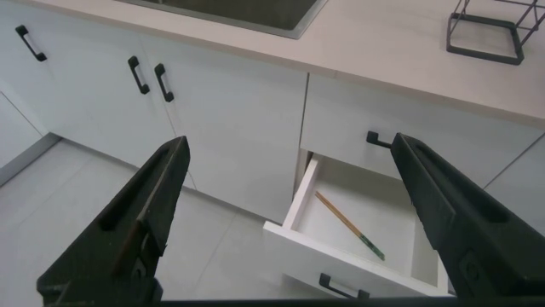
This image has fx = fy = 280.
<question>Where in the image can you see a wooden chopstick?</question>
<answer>x=349, y=223</answer>
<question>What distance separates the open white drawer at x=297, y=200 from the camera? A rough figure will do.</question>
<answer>~630 millimeters</answer>
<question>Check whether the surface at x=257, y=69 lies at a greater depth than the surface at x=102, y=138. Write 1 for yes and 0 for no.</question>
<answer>0</answer>
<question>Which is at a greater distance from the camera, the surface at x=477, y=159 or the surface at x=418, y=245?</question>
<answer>the surface at x=418, y=245</answer>
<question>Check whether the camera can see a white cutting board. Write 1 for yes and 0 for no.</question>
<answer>0</answer>
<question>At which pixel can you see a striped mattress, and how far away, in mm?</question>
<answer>I don't see a striped mattress.</answer>
